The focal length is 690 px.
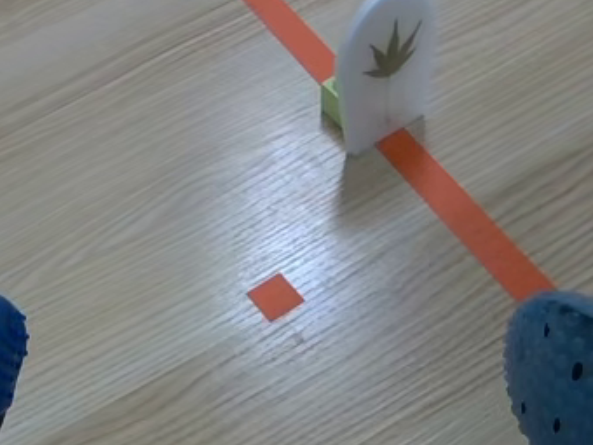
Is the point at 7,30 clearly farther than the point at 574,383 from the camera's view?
Yes

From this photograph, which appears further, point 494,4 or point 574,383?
point 494,4

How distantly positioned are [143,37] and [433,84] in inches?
6.91

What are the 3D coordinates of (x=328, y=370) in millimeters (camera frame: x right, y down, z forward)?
(14, 67, 309)

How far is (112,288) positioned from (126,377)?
0.048m

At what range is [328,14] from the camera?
433 mm

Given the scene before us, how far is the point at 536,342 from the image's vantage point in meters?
0.099

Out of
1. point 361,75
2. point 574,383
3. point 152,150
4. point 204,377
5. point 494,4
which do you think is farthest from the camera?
point 494,4

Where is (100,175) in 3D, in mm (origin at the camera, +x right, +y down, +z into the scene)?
(-108, -26, 372)

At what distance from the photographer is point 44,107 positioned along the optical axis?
0.400 m

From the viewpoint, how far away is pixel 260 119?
390 mm

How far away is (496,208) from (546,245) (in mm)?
30

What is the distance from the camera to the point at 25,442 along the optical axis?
0.957 ft

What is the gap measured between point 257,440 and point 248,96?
0.198 meters

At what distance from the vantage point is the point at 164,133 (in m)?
0.387

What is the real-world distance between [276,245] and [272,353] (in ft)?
0.190

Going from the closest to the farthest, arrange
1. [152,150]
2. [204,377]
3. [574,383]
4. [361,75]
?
[574,383] → [204,377] → [361,75] → [152,150]

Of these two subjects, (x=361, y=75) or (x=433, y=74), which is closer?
(x=361, y=75)

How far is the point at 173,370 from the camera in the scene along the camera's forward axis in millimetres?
310

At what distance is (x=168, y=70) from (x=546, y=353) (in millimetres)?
352

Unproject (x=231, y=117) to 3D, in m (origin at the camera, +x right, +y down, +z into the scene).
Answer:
(-0.038, -0.058, 0.392)

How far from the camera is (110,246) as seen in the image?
1.139ft

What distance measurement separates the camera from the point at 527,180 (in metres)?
0.364
